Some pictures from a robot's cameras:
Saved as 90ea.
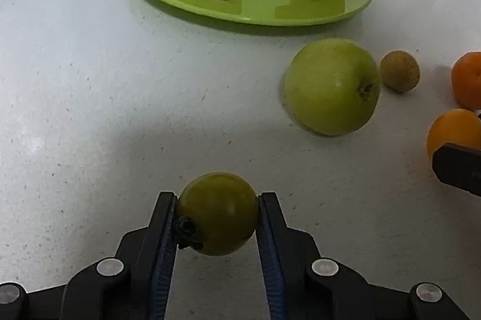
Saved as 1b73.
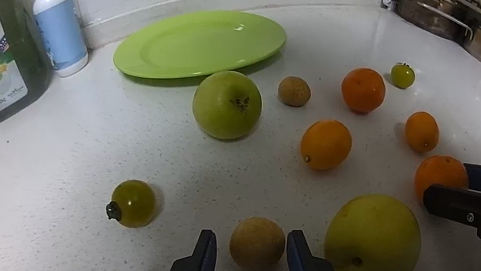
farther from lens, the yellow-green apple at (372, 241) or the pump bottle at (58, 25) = pump bottle
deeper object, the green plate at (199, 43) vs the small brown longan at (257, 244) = green plate
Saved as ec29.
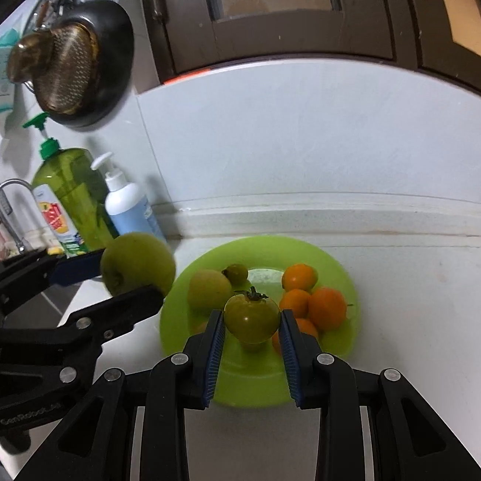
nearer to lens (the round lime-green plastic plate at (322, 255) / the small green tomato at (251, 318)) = small green tomato
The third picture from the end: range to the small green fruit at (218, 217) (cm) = 10.4
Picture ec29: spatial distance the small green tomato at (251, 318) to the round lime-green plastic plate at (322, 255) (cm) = 19.4
